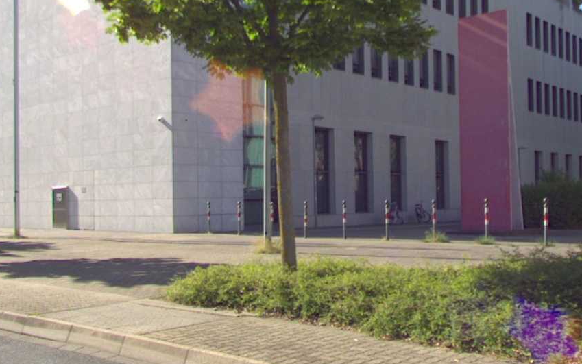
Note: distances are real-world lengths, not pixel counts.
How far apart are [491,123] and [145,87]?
40.2 ft

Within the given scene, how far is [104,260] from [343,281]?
367 inches

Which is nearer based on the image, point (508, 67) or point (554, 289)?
point (554, 289)

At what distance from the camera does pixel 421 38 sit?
8.08 meters

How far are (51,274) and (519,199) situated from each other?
15371 millimetres

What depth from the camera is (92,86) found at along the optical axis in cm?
2728

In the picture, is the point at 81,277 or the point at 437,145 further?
the point at 437,145

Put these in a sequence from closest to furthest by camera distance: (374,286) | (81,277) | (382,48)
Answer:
(374,286)
(382,48)
(81,277)

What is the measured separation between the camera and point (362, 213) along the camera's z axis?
34599mm

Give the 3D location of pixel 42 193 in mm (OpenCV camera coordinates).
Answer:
(-10790, 494, 29910)

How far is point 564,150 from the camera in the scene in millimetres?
52180

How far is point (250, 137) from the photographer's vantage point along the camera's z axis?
26.8m

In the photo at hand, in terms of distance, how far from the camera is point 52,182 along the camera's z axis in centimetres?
2931

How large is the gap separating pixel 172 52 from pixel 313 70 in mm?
16004

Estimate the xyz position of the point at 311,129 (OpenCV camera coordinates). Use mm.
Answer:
(908, -2229, 29729)

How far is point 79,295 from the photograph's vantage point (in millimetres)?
10206

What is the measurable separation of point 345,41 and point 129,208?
63.9 feet

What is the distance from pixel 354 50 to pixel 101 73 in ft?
69.9

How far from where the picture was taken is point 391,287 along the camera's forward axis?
7273 millimetres

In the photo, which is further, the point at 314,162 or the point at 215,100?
the point at 314,162

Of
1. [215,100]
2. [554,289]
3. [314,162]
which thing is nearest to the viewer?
[554,289]

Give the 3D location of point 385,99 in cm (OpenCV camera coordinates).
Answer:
(476, -402, 3412)

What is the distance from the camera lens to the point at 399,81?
35.1 m
